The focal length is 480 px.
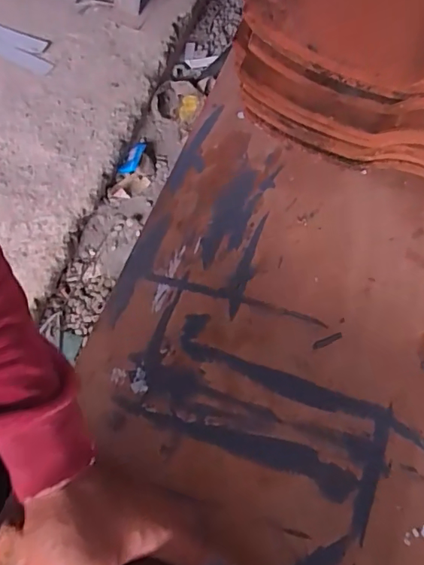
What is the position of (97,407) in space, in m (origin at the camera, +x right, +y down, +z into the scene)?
(-0.110, 0.121, 0.537)

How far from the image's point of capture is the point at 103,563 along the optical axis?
31.8 centimetres

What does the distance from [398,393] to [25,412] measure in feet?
1.179

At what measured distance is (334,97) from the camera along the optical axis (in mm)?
472

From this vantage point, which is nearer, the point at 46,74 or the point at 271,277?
the point at 271,277

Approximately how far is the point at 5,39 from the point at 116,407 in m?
1.513

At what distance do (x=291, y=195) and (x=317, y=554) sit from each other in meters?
0.375

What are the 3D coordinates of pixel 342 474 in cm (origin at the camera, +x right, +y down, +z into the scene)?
(13.1, 18.4, 49.3)

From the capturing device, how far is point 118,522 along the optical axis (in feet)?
1.098

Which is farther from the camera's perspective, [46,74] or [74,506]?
[46,74]

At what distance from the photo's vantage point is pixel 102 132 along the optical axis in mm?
1490

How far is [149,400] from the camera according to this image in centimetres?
53.4

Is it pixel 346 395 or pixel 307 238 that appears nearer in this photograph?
pixel 346 395

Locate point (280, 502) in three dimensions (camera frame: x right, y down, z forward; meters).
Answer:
(0.070, 0.205, 0.493)

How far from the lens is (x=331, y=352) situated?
52.8cm

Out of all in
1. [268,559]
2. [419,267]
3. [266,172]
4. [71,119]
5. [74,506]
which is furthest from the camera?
[71,119]

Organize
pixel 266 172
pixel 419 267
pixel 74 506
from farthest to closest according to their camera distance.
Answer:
pixel 266 172, pixel 419 267, pixel 74 506

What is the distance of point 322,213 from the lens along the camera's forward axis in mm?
581

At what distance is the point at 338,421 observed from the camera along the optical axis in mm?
506

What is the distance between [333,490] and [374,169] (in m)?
0.365

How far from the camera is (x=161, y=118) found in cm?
156.5

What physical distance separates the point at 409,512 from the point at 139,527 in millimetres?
272

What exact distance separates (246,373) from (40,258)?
3.209ft
